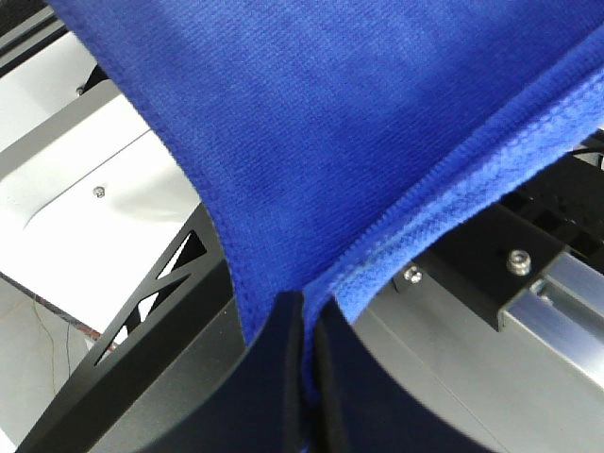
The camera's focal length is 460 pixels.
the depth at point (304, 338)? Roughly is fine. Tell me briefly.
Around 10 centimeters.
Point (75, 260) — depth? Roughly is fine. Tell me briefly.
37 centimeters from the camera.
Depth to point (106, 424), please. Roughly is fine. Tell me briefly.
Roughly 23 centimeters from the viewpoint.
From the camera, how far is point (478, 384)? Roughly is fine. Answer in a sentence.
I'd estimate 26 centimeters.
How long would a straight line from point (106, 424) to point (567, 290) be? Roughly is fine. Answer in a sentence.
It comes to 22 centimeters.
